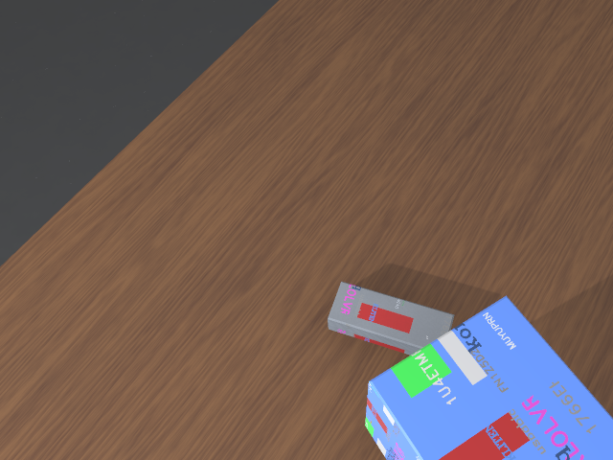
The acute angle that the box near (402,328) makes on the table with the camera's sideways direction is 20°.
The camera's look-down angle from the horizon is 59°.
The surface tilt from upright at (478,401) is 90°.
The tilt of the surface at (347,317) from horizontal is 1°.
